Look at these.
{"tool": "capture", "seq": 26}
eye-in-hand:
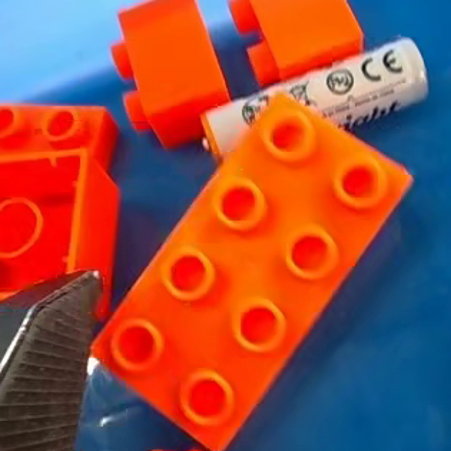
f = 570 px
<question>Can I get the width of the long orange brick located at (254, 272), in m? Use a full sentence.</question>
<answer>To fit around the long orange brick located at (254, 272), the fingers should spread 0.03 metres.</answer>
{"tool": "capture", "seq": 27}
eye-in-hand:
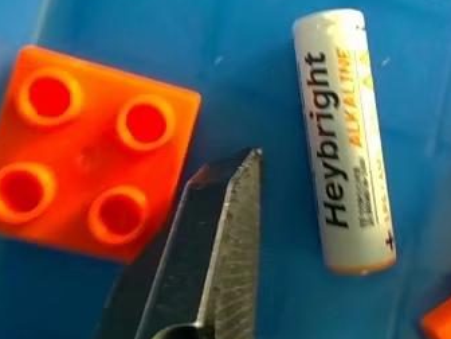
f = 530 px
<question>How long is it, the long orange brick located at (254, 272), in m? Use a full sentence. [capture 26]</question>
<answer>Tip to tip, the long orange brick located at (254, 272) measures about 0.06 metres.</answer>
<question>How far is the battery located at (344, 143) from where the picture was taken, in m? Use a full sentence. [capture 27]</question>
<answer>In camera coordinates, the battery located at (344, 143) has a depth of 0.10 metres.</answer>
